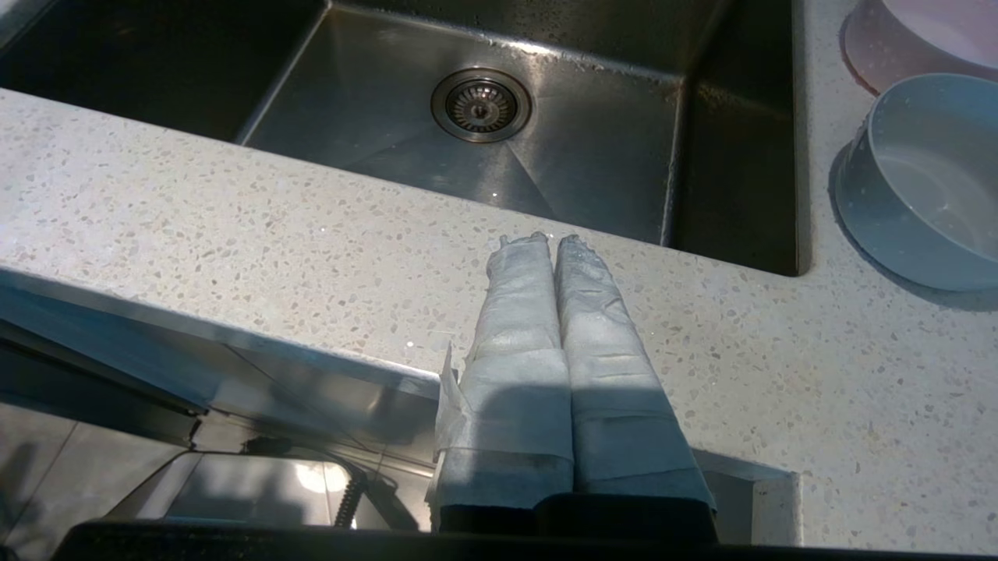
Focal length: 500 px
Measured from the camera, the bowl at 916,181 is 29.9cm away.
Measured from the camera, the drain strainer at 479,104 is 62.2cm away.
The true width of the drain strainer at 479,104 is 12.2cm.
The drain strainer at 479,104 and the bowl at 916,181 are 45.5cm apart.
